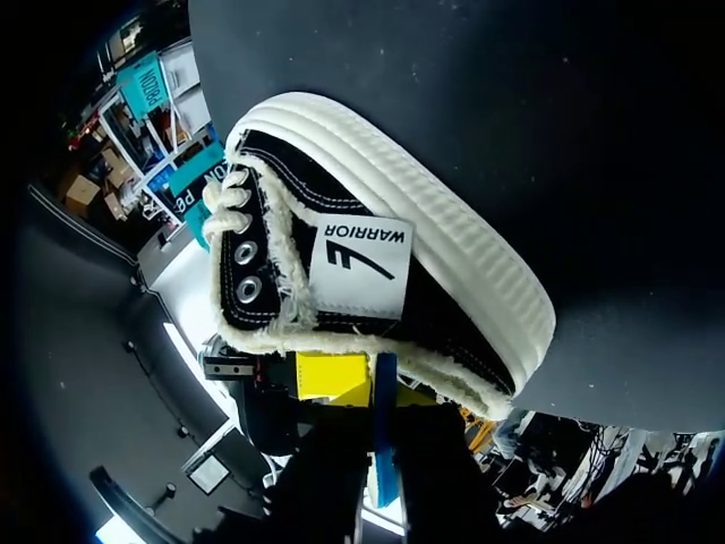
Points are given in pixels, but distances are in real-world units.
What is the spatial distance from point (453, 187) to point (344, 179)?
1.79 inches

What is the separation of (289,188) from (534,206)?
10.0cm

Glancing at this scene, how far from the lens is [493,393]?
8.3 centimetres

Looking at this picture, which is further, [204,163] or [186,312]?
[186,312]

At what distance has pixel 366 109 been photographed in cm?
8.9

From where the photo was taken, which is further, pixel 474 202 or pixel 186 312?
pixel 186 312

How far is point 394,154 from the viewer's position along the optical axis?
3.69 inches

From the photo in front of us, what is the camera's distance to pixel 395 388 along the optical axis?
83 mm

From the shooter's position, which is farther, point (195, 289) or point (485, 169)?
point (195, 289)

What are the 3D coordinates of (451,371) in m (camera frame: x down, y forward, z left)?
(0.030, 0.081, -0.027)

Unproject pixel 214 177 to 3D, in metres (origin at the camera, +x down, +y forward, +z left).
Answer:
(-0.217, 0.346, 0.319)

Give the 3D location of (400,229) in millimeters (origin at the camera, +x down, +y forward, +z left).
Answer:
(-21, 84, -8)

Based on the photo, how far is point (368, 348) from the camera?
0.081m

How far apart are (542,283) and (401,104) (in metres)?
0.096

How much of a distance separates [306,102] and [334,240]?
0.085 meters

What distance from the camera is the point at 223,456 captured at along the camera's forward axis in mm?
1823

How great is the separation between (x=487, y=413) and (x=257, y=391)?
0.162 metres

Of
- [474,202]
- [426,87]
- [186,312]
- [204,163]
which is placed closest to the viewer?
[426,87]

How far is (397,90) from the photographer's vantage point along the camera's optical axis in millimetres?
71

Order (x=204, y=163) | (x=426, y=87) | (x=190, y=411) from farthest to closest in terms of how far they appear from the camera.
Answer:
(x=190, y=411), (x=204, y=163), (x=426, y=87)

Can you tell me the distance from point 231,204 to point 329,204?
5.6cm

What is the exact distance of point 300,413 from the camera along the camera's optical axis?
17.1 cm

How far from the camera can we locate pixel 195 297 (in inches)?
97.84
